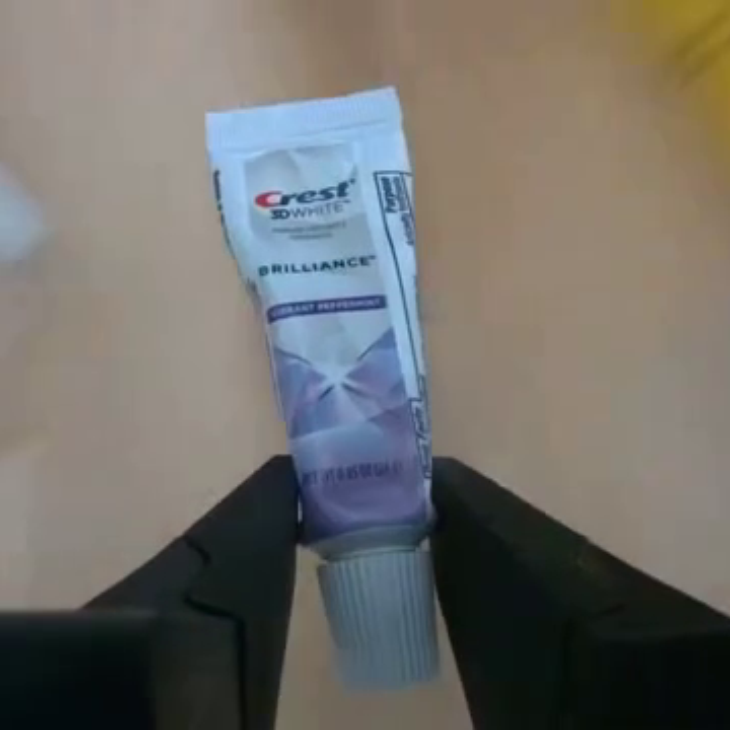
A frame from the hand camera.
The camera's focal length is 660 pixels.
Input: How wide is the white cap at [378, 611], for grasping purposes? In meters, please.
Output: 0.015 m.
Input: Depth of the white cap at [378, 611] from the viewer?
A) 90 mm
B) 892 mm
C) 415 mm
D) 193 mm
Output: A
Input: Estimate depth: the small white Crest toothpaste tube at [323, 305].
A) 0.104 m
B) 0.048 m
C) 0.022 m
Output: A
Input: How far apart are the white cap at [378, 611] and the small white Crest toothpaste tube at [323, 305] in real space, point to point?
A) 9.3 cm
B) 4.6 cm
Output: B
